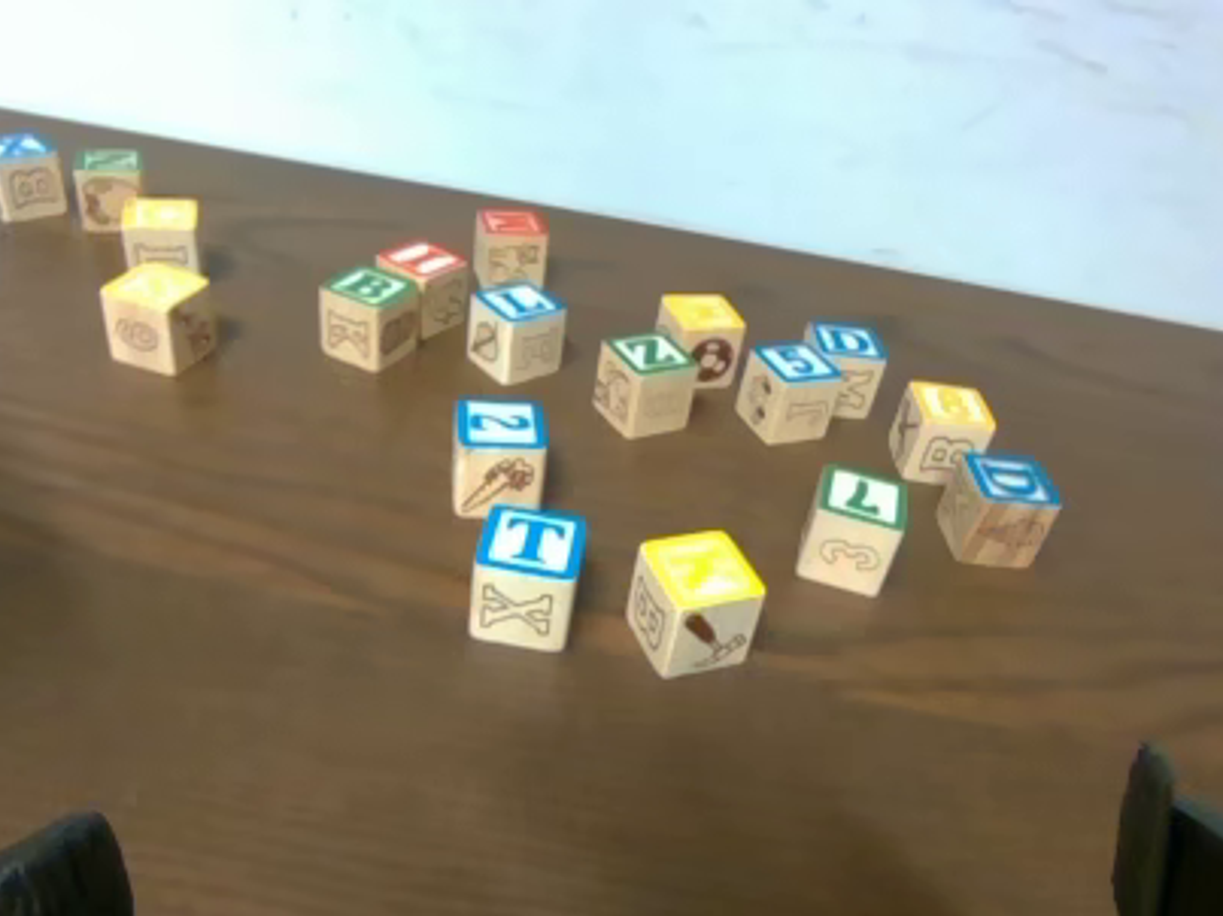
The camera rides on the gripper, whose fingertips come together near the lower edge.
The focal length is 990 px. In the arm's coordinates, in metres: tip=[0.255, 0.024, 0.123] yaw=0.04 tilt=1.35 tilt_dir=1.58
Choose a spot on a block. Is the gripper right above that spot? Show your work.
Block: at (693, 589)
Where the gripper would land: below the image
Error right in the image ~ 0.035 m
Error up in the image ~ 0.163 m
Image right, in the arm's axes = (cos(yaw), sin(yaw)) = (cos(0.04), sin(0.04)) = (0.999, 0.040)
Image up, in the arm's axes = (-sin(yaw), cos(yaw)) = (-0.040, 0.999)
Move = error right * image right + error up * image up = 0.035 * (0.999, 0.040) + 0.163 * (-0.040, 0.999) = (0.028, 0.164) m
Target = tip + move = (0.255, 0.024) + (0.028, 0.164) = (0.283, 0.188) m
Distance to move = sqrt(0.028**2 + 0.164**2) = 0.166 m
Lined up (within 0.02 m)? 0.166 >= 0.02, so no
